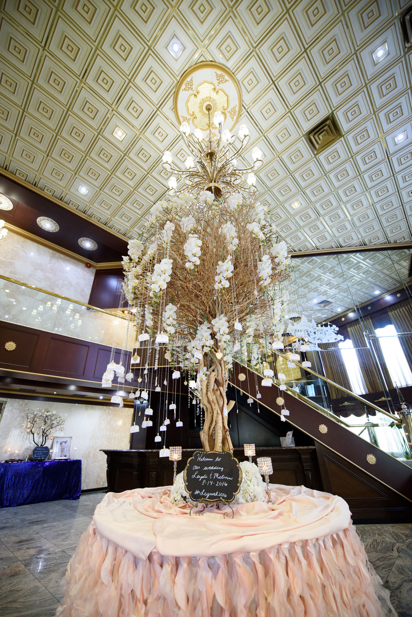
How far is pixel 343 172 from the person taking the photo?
451cm

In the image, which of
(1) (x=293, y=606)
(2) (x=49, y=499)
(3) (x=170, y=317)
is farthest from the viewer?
(2) (x=49, y=499)

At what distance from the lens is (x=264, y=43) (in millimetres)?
3229

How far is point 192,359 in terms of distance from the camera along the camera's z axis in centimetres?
204

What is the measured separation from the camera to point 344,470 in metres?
4.04

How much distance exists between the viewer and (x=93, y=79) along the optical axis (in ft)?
11.5

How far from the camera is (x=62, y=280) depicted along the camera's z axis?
7523 mm

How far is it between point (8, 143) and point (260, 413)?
21.4 ft

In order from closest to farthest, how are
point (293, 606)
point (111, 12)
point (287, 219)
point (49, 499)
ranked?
point (293, 606), point (111, 12), point (287, 219), point (49, 499)

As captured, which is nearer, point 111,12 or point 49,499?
point 111,12

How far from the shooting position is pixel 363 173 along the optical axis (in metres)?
4.52

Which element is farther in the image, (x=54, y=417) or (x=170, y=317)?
(x=54, y=417)

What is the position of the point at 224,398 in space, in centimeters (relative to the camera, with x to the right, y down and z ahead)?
(13, 65, 186)

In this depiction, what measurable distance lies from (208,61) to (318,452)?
19.3 feet

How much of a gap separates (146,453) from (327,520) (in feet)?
14.6

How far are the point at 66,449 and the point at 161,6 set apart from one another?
11090 mm

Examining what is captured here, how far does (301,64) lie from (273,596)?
16.6 feet

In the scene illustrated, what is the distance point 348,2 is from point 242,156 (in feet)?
6.34

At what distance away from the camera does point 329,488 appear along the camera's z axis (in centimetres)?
401

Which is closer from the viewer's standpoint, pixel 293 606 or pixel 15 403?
pixel 293 606

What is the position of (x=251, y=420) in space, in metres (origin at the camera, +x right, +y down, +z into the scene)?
(0.94, 2.30, 5.27)

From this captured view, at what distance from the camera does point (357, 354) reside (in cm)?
564

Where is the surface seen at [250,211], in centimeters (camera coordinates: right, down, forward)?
(37, -80, 212)
